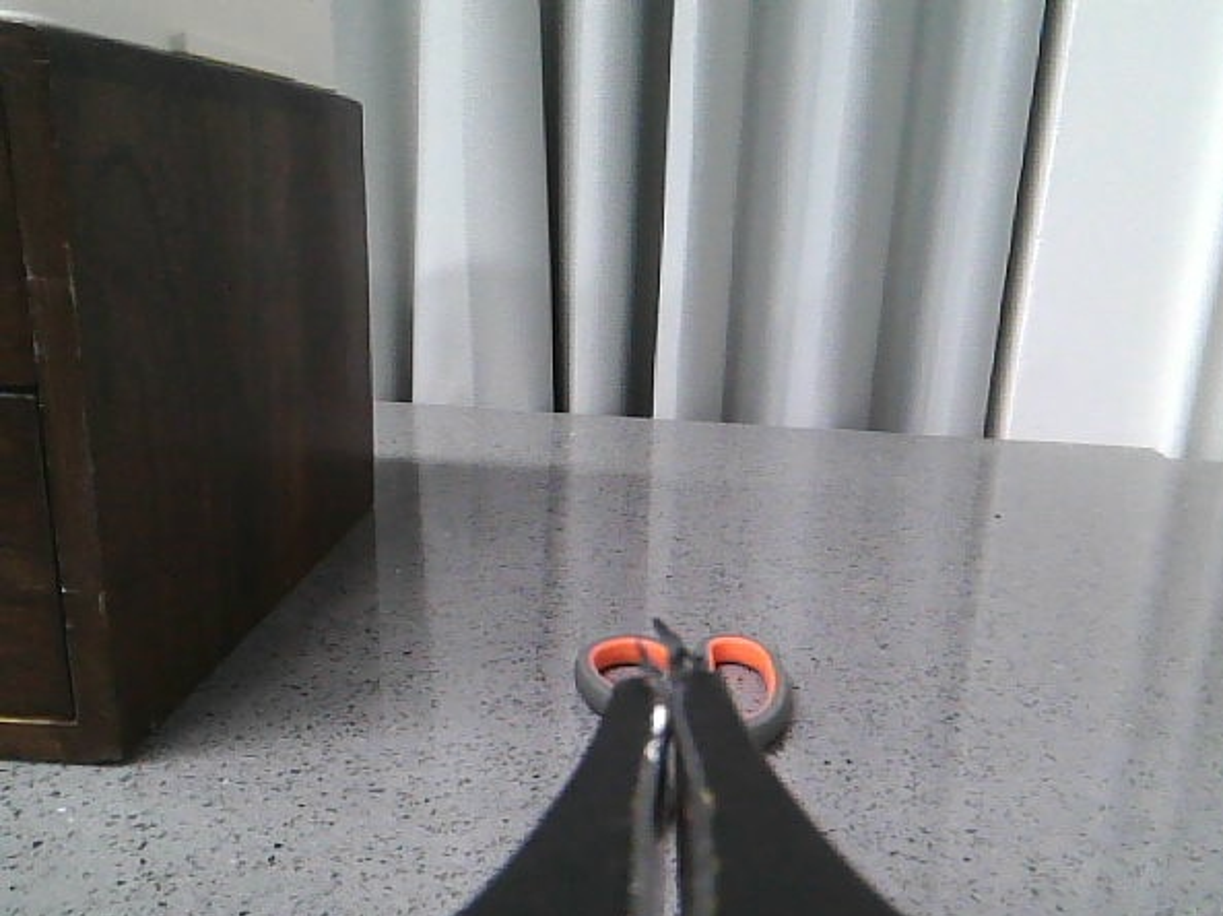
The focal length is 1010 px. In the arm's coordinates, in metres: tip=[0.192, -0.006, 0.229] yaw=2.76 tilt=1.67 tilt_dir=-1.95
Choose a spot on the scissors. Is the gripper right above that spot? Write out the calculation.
Scissors: at (685, 683)
Spot straight below the gripper: below the image
Error right in the image ≈ 0.001 m
Error up in the image ≈ -0.003 m
Image right, in the arm's axes = (cos(yaw), sin(yaw)) = (cos(2.76), sin(2.76)) = (-0.928, 0.372)
Image up, in the arm's axes = (-sin(yaw), cos(yaw)) = (-0.372, -0.928)
Move = error right · image right + error up · image up = 0.001 · (-0.928, 0.372) + (-0.003) · (-0.372, -0.928) = (0.000, 0.003) m
Target = tip + move = (0.192, -0.006) + (0.000, 0.003) = (0.192, -0.003) m
Distance to move = √(0.000² + 0.003²) = 0.003 m
Lined up (within 0.02 m)? 0.003 < 0.02, so yes
